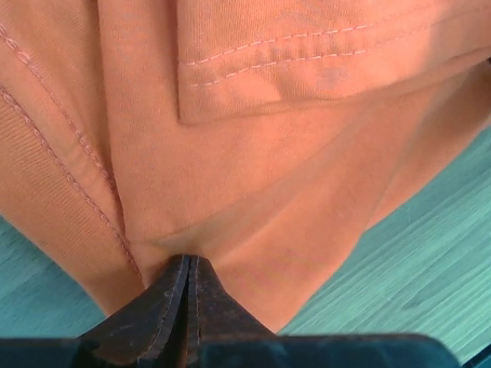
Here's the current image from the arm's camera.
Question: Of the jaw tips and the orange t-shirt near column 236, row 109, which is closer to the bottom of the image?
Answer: the jaw tips

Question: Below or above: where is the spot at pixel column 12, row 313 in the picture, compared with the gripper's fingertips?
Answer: below

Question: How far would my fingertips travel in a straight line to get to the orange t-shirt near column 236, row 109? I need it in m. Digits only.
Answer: 0.059

